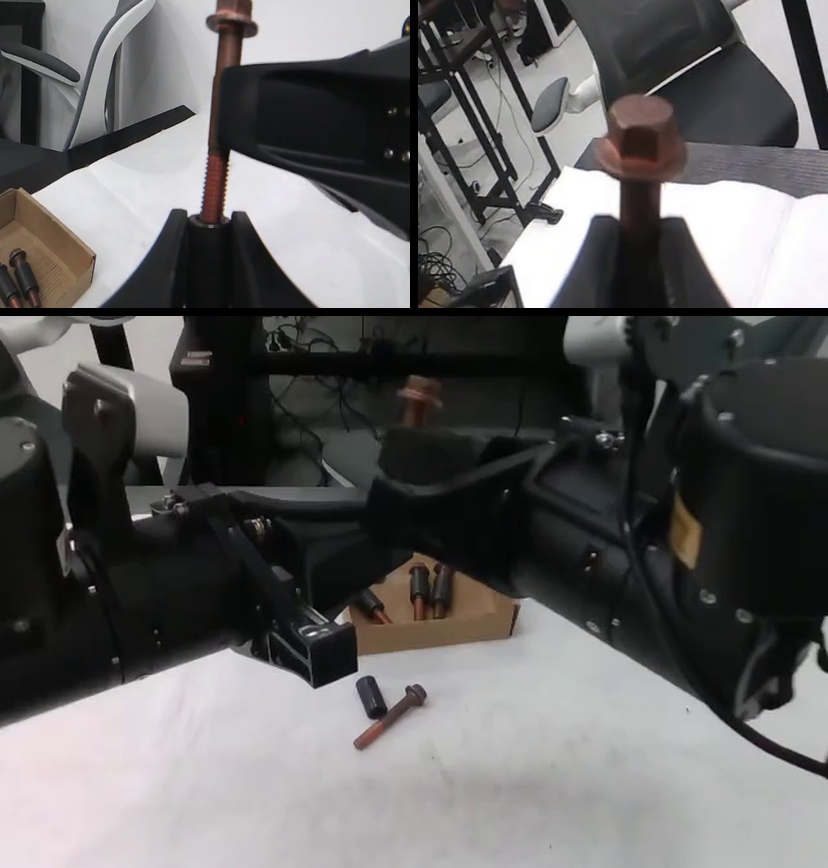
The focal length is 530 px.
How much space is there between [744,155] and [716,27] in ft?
2.628

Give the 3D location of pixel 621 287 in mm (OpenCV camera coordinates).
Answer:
(0, 27, 113)

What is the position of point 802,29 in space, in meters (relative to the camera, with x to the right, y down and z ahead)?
(0.488, -0.339, 1.426)

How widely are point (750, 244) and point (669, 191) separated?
0.419 feet

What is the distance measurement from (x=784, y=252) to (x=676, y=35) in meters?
0.915

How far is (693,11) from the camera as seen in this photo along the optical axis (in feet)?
4.276

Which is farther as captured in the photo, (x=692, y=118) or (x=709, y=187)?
(x=692, y=118)

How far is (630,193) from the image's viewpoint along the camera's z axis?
0.359 ft

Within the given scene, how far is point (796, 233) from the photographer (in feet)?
1.599

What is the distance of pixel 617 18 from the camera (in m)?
1.276

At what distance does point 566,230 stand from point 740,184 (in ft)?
0.696

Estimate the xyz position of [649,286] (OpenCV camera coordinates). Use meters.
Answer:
(0.005, 0.026, 0.111)

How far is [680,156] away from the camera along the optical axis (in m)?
0.106

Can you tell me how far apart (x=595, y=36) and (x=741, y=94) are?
378 millimetres

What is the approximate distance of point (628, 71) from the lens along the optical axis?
133.0 cm

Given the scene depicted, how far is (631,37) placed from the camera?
1296 millimetres

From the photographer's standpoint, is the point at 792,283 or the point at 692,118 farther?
the point at 692,118

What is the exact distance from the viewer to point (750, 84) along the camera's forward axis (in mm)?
1198

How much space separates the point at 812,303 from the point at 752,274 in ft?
0.191

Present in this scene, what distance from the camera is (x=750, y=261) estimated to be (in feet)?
1.602
